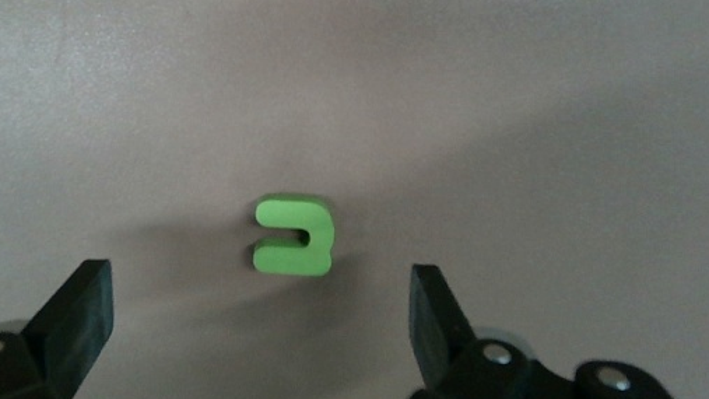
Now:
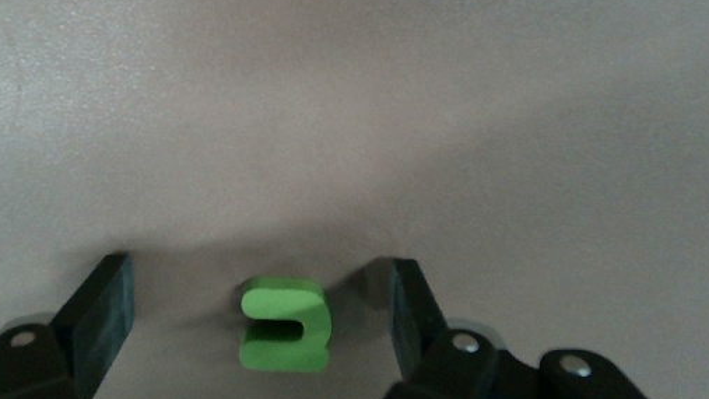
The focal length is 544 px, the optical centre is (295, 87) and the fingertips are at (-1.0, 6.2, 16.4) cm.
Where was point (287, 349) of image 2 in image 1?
[295, 254]
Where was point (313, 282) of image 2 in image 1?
[320, 200]
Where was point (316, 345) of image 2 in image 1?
[321, 250]
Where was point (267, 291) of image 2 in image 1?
[279, 203]
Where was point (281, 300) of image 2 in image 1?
[291, 211]
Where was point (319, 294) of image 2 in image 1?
[324, 209]
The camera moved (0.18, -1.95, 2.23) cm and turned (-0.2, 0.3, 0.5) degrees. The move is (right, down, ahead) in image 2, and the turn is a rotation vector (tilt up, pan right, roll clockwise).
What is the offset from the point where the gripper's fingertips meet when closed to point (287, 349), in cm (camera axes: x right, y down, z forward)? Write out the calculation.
Match in image 1: (295, 254)
Lens distortion: small
Without the rotation = (295, 254) rotated by (0.2, -0.3, -0.5) degrees = (294, 252)
Parallax in y = 252 − 349 = -97 px
Pixels from centre = 252 − 87 = 165 px
Depth = (focal length × move down − pixels from centre × move ahead) / parallax = (544 × (-1.95) − 165 × 2.23) / (-97) = (-1060.8 − 367.95) / (-97) = -1428.75 / (-97) = 14.7 cm
Right of the camera = (x − centre x) × depth / focal length = (287 − 295) × 14.7 / 544 = -0.2 cm
Down from the camera = (y − centre y) × depth / focal length = (349 − 87) × 14.7 / 544 = 7.1 cm
From the fingertips = (right, down, depth) − fingertips = (-0.2, 7.1, 14.7) − (-1.0, 6.2, 16.4) = (0.8, 0.9, -1.7) cm
Between the fingers? yes
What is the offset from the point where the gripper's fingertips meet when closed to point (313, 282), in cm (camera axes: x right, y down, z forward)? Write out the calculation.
Match in image 1: (320, 200)
Lens distortion: small
Without the rotation = (320, 200) rotated by (0.2, -0.3, -0.5) degrees = (318, 198)
Parallax in y = 198 − 282 = -84 px
Pixels from centre = 198 − 87 = 111 px
Depth = (focal length × move down − pixels from centre × move ahead) / parallax = (544 × (-1.95) − 111 × 2.23) / (-84) = (-1060.8 − 247.53) / (-84) = -1308.33 / (-84) = 15.6 cm
Right of the camera = (x − centre x) × depth / focal length = (313 − 295) × 15.6 / 544 = 0.5 cm
Down from the camera = (y − centre y) × depth / focal length = (282 − 87) × 15.6 / 544 = 5.6 cm
From the fingertips = (right, down, depth) − fingertips = (0.5, 5.6, 15.6) − (-1.0, 6.2, 16.4) = (1.5, -0.6, -0.8) cm
Between the fingers? yes
